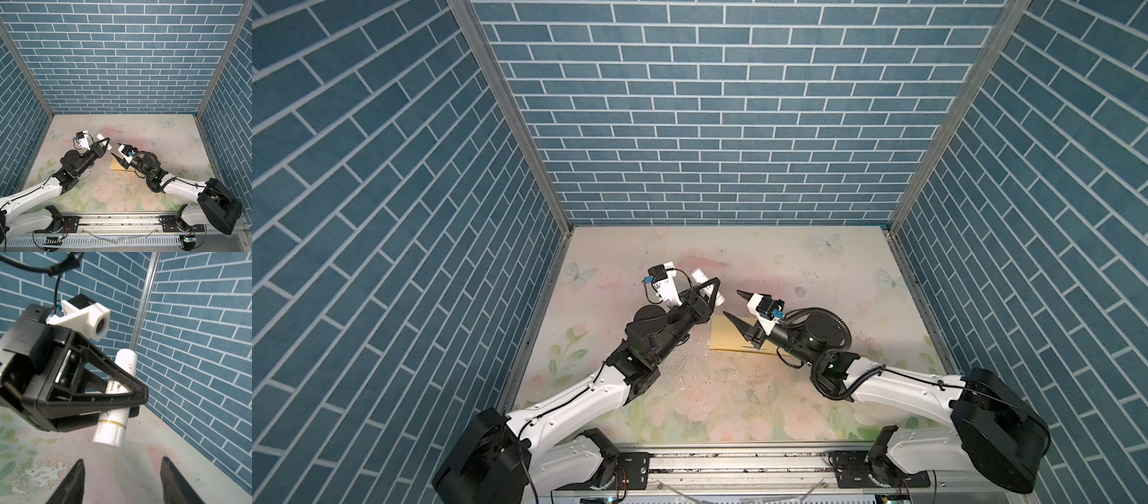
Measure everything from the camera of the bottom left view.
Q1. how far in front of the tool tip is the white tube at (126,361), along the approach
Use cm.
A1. Roughly 7.4 cm ahead of the tips.

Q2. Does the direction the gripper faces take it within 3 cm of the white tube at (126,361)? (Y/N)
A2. N

